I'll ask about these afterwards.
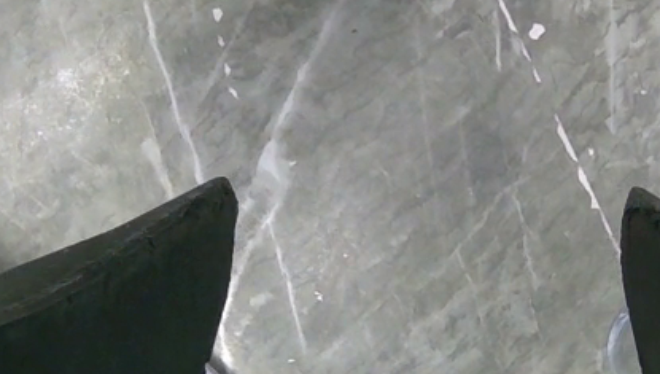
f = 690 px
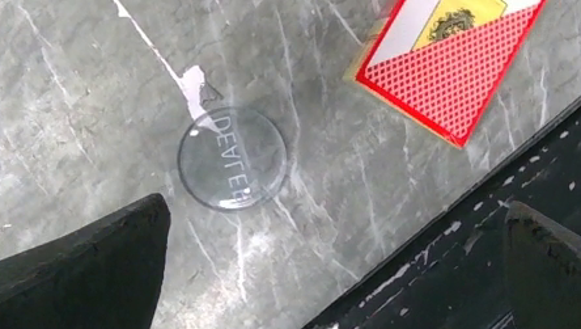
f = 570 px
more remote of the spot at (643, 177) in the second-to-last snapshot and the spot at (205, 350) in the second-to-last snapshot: the spot at (643, 177) in the second-to-last snapshot
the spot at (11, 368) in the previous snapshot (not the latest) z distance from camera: 3.3 inches
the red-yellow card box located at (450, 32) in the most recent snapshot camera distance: 10.2 inches
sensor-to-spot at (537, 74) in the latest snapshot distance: 11.5 inches
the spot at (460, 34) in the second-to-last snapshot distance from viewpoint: 10.7 inches
